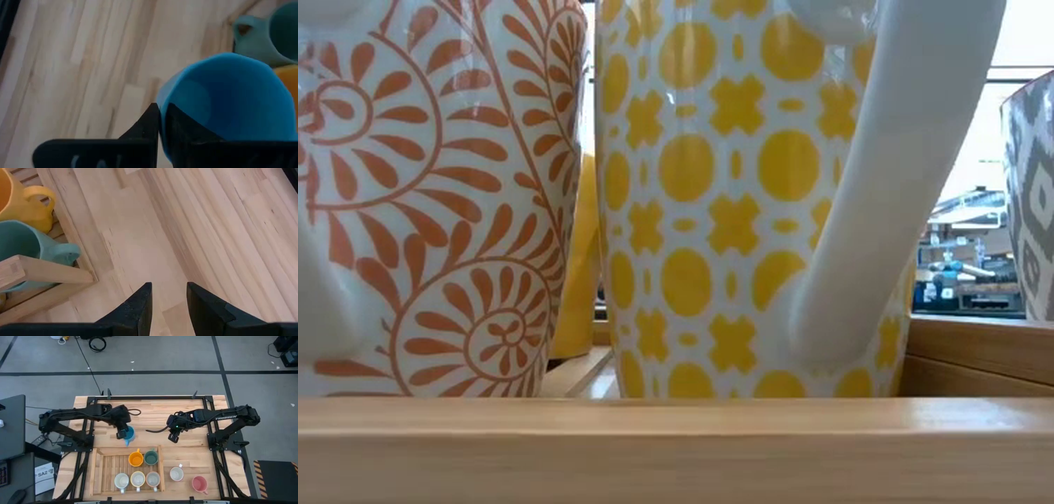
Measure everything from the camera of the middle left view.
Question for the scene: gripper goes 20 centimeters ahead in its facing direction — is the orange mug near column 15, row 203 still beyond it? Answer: nope
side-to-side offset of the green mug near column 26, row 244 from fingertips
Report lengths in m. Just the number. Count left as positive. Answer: 0.200
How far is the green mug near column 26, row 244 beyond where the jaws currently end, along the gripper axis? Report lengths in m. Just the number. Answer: 0.134
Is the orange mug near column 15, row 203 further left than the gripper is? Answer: yep
